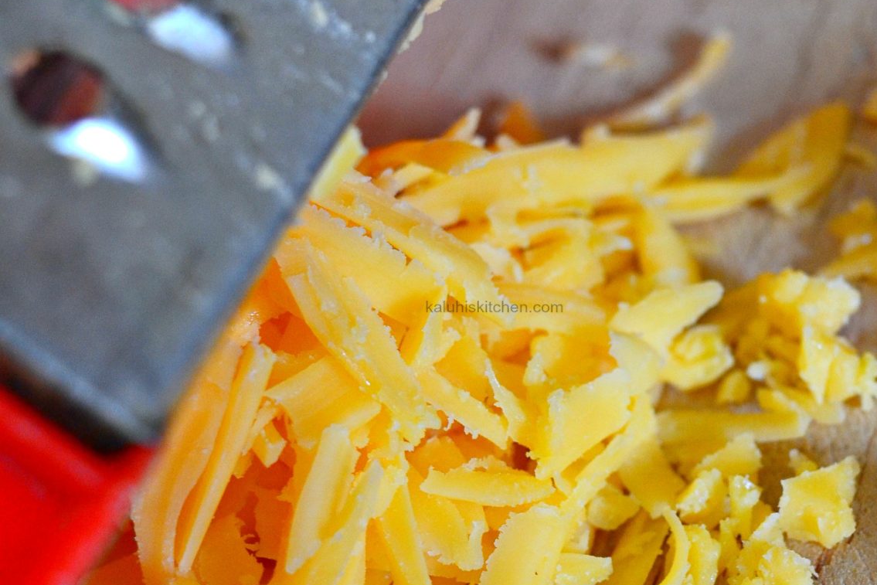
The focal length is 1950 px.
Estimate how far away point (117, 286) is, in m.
0.15
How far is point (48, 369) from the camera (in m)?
0.15
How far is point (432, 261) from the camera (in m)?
0.20
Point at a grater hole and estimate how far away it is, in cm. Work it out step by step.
Location: (79, 114)
Edges: (21, 57), (143, 180)
Span in pixels = √((143 − 21)² + (180 − 57)²) = 173 px
Actual span ≈ 1.4 cm
Distance from the camera = focal length × actual span ÷ span in pixels = 1950 × 1.4 ÷ 173 = 15.8 cm
